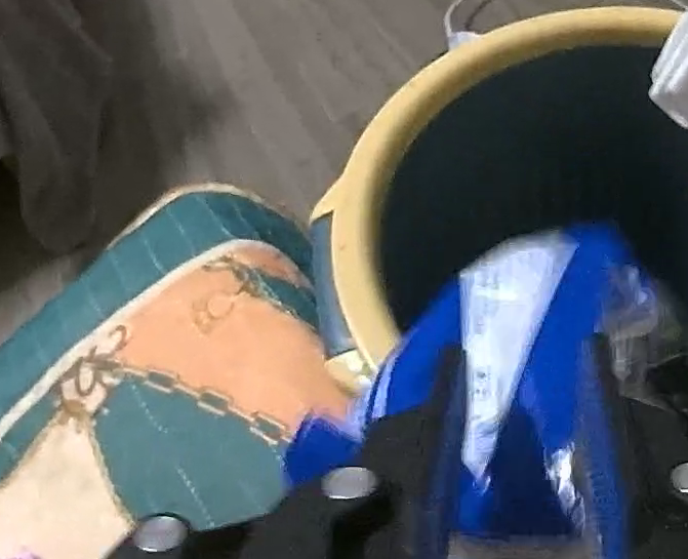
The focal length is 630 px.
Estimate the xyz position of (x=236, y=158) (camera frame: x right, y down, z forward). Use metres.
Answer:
(-0.125, -0.131, 0.700)

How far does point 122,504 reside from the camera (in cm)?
24.0

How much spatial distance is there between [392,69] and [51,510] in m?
0.616

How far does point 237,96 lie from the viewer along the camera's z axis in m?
0.767

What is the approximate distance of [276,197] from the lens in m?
0.648

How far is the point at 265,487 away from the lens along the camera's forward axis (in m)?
0.225

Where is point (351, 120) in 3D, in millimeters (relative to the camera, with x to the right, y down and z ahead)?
(5, -173, 684)

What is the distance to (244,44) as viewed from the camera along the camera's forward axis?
836 mm

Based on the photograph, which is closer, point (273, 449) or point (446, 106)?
point (273, 449)

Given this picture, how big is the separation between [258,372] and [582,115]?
8.51 inches

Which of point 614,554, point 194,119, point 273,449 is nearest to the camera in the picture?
point 614,554

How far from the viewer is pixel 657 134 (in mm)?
320

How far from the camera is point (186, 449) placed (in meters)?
0.243

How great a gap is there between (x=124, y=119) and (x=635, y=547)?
849 millimetres

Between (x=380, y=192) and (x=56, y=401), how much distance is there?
7.04 inches

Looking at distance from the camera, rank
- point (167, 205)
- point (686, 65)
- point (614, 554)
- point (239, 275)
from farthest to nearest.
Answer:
point (167, 205) → point (239, 275) → point (686, 65) → point (614, 554)

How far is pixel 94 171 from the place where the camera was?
748 mm

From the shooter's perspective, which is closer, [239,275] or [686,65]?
[686,65]

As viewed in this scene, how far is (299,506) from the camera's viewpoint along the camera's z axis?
77 millimetres

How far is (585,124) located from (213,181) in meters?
0.462

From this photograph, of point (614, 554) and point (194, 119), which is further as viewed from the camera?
point (194, 119)

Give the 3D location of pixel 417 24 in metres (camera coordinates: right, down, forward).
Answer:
(0.085, -0.326, 0.763)

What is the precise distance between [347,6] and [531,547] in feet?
2.753
